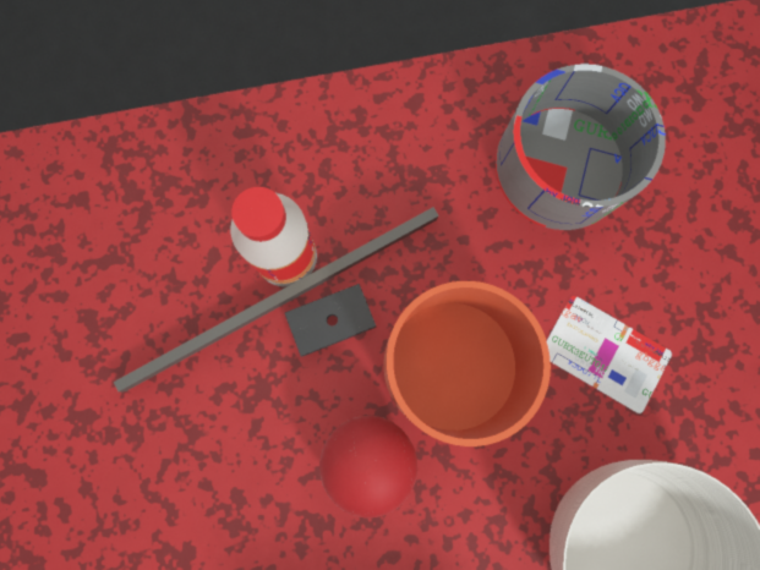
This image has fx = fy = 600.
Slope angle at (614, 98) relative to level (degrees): 90
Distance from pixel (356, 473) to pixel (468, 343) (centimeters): 13.5
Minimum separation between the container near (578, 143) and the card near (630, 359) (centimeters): 5.3
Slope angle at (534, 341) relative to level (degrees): 89
